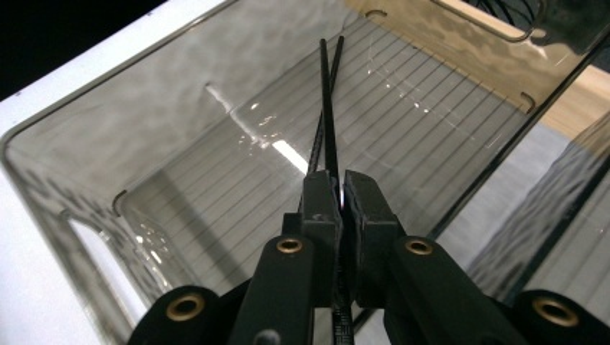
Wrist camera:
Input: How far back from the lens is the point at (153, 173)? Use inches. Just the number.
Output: 8.3
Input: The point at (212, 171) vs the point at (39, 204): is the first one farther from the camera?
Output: Yes.
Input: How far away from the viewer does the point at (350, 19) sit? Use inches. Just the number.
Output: 10.0
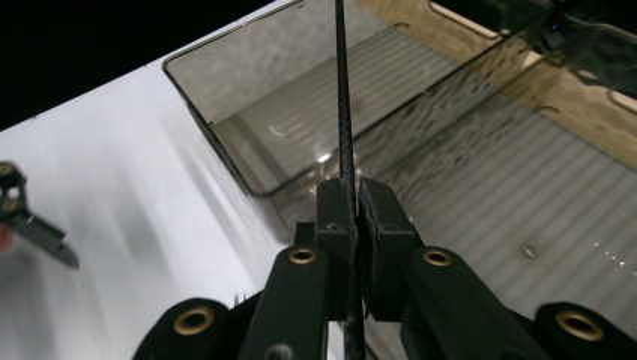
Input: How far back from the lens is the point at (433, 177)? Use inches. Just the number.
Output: 9.5
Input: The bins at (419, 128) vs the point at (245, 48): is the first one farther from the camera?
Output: No.
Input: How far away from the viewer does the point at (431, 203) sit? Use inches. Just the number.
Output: 9.6
